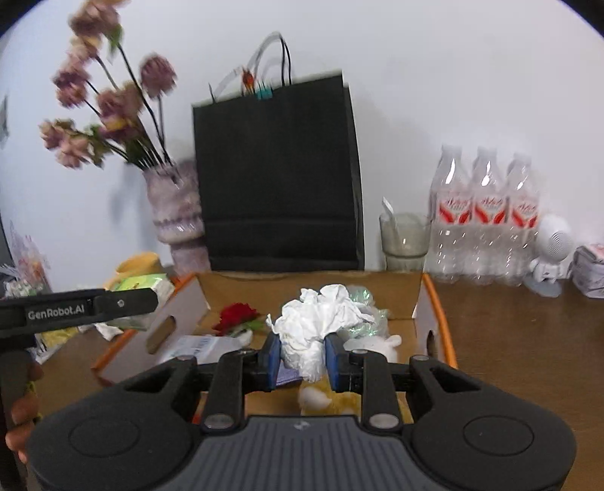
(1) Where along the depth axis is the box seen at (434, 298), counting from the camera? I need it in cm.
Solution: 27.0 centimeters
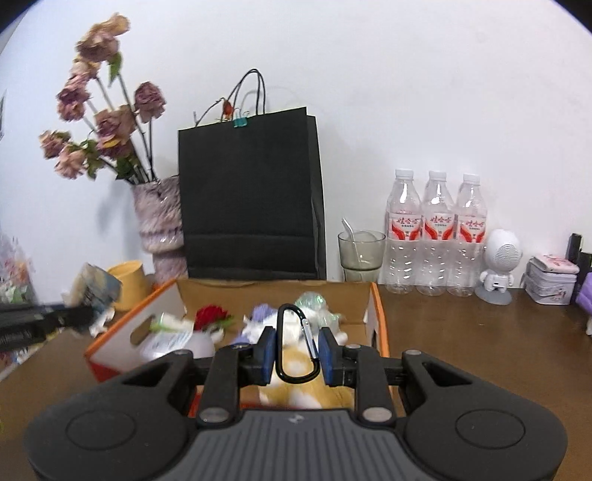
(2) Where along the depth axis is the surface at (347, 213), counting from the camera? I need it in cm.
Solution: 52.9 centimeters
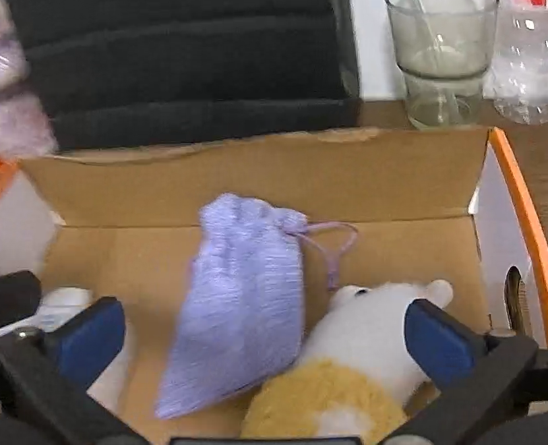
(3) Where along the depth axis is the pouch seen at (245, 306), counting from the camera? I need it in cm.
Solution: 24.5 centimeters
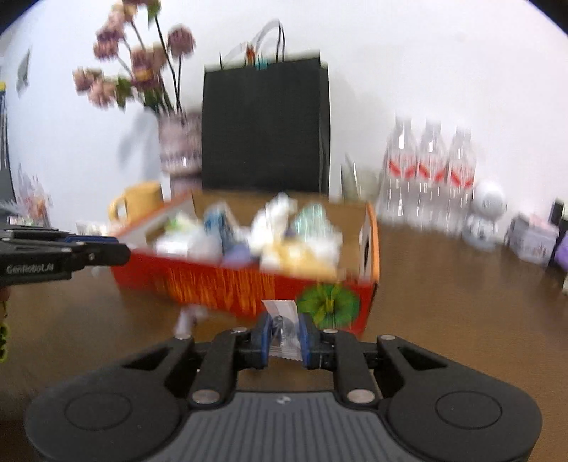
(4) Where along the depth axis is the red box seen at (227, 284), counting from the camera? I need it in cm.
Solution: 25.1 centimeters
